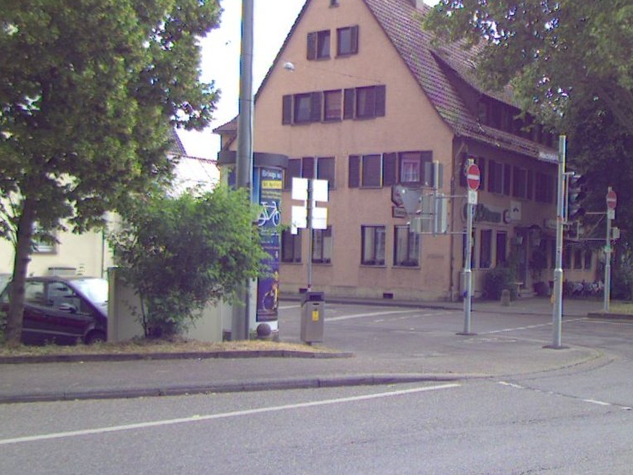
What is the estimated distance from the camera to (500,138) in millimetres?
36132

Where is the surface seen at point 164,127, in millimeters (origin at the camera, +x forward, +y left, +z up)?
(14561, 2649, 1853)

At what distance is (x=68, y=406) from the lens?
7991mm

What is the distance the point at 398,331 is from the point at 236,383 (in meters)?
9.48

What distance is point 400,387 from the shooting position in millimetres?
9714

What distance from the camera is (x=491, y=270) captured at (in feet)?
112

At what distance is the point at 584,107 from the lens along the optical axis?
36857 mm

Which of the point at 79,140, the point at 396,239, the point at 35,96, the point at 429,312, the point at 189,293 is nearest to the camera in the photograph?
the point at 79,140

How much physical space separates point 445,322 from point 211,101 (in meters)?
11.4

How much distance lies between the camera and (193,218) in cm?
1189

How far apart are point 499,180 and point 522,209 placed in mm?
3016

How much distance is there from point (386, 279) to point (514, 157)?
9136mm

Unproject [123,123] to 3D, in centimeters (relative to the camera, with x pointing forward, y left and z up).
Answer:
(1065, 246, 140)

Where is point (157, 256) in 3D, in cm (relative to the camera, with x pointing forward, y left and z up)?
(1307, 250, -29)

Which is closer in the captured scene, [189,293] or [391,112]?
[189,293]

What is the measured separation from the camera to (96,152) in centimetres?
1008

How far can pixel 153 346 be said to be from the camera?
11.2 meters

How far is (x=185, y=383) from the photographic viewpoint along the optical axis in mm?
9246

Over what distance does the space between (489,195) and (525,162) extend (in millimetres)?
4428

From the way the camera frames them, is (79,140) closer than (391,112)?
Yes

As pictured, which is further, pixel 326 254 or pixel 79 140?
pixel 326 254

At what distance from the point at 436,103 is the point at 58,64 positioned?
24449 millimetres

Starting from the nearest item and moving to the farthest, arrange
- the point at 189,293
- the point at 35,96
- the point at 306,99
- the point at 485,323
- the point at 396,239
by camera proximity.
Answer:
1. the point at 35,96
2. the point at 189,293
3. the point at 485,323
4. the point at 306,99
5. the point at 396,239
